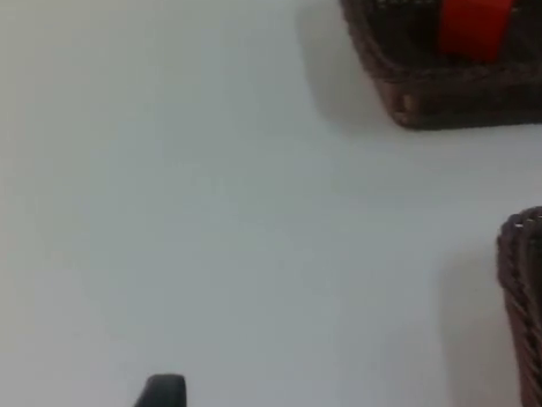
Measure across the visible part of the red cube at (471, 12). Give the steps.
Actual size ≈ 5.0 cm
Edges: (442, 5), (507, 22)
Apparent size = √((507 - 442)² + (22 - 5)²) = 67 px
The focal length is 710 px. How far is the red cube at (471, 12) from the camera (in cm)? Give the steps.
Depth = focal length × actual size / apparent size = 710 × 5.0 / 67 = 53.0 cm
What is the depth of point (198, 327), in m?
0.459
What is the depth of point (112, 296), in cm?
47.8
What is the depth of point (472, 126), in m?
0.561
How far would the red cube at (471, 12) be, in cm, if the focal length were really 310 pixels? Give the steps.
Depth = focal length × actual size / apparent size = 310 × 5.0 / 67 = 23.1 cm
